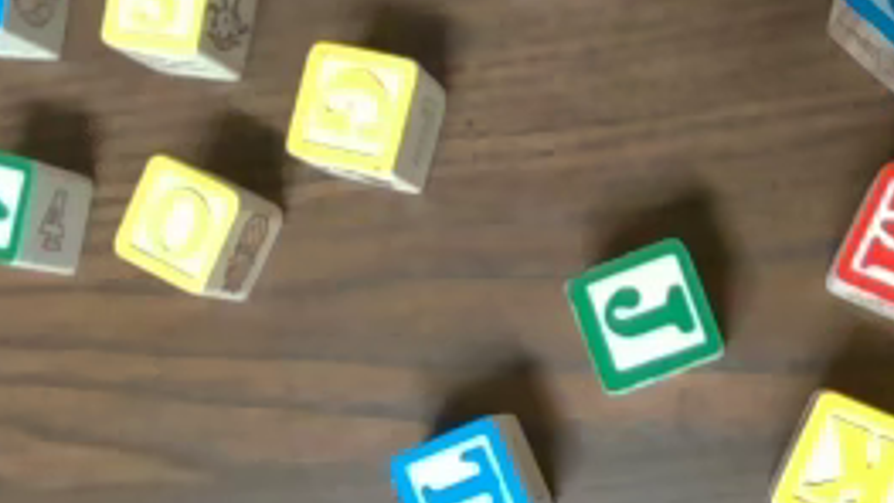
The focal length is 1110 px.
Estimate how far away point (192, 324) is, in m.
0.33
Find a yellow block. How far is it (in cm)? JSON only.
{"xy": [865, 457], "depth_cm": 25.1}
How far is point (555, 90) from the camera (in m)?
0.30
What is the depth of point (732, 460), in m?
0.29
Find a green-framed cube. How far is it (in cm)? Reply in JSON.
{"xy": [644, 317], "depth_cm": 26.4}
